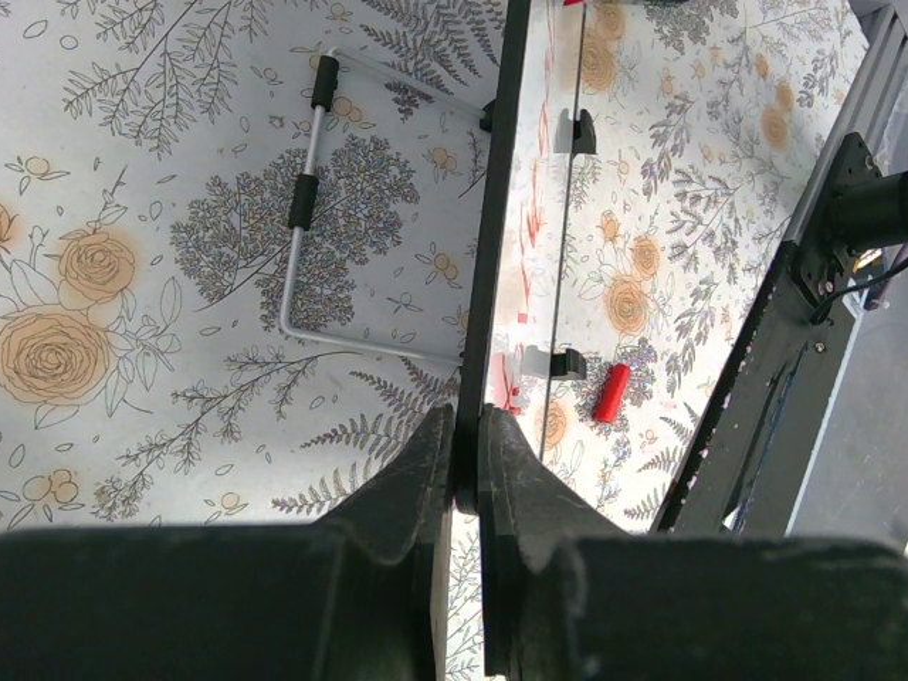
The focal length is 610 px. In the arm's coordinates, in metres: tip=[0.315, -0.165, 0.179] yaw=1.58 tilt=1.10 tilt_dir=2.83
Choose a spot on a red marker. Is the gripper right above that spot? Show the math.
Red marker: pixel (619, 375)
Going straight down, the gripper lands at: (290, 427)
Offset right in the image ≈ 0.210 m
Offset up in the image ≈ 0.035 m
Image right, in the arm's axes = (cos(yaw), sin(yaw)) = (cos(1.58), sin(1.58)) = (-0.009, 1.000)
Image up, in the arm's axes = (-sin(yaw), cos(yaw)) = (-1.000, -0.009)
Move = offset right × image right + offset up × image up = 0.210 × (-0.009, 1.000) + 0.035 × (-1.000, -0.009) = (-0.037, 0.210) m
New position = tip + move = (0.315, -0.165) + (-0.037, 0.210) = (0.278, 0.045) m
Distance to move = √((-0.037)² + 0.210²) = 0.213 m
Lined up (within 0.02 m)? 0.213 ≥ 0.02, so no
